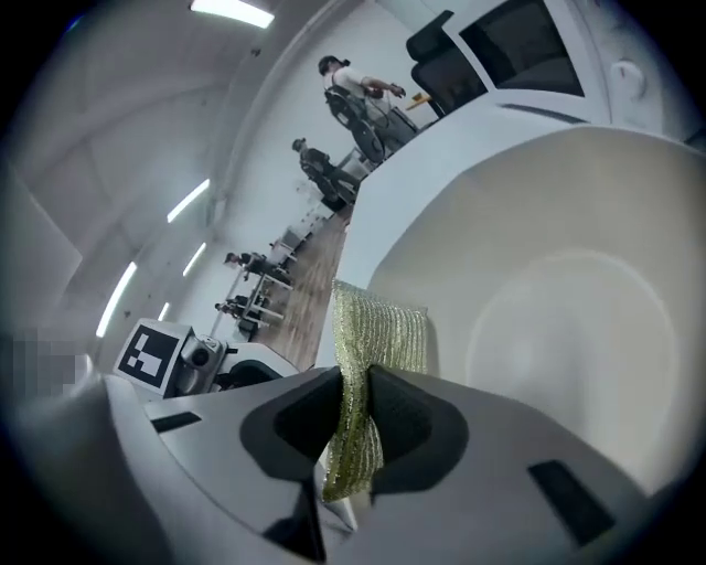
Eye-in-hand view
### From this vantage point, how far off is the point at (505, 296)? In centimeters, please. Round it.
12 cm

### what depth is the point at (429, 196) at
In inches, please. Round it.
12 in

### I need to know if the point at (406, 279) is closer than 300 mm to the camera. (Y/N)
Y

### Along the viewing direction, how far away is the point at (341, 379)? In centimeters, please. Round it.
10 cm

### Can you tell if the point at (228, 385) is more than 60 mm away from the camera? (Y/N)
Y

